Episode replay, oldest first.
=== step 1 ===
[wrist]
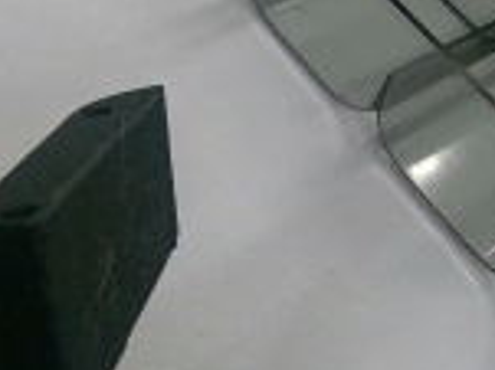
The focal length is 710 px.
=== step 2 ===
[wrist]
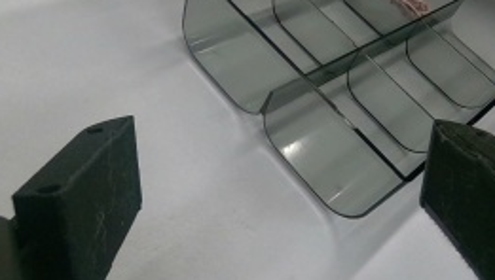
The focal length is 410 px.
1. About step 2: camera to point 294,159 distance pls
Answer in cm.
18.3 centimeters
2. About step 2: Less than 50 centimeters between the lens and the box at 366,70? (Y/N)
Y
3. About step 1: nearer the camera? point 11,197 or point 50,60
point 11,197
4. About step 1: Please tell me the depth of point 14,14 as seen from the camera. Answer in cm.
19.9 centimeters
